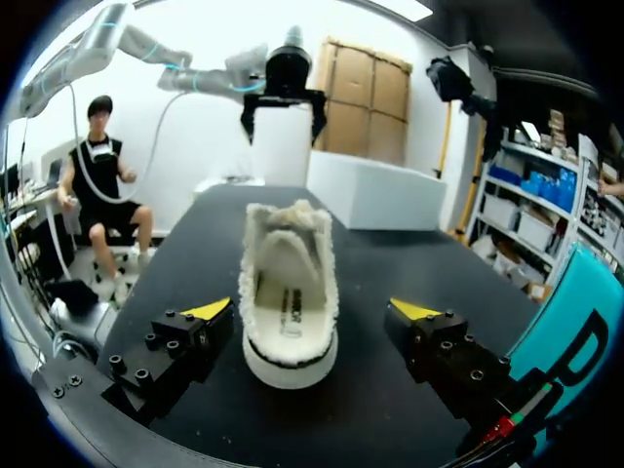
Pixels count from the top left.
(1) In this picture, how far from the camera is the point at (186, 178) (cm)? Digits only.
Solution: 139.7
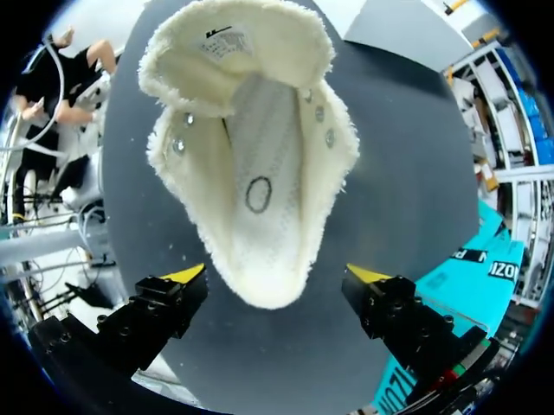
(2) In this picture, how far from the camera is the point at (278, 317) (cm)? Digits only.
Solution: 17.5
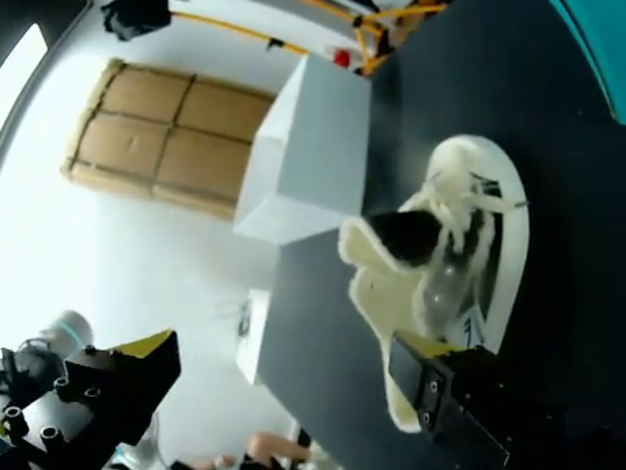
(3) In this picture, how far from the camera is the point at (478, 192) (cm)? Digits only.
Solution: 18.0
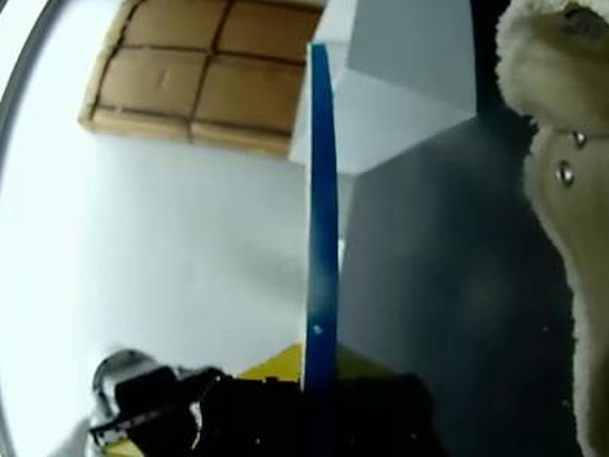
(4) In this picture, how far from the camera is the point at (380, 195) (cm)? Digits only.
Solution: 50.9
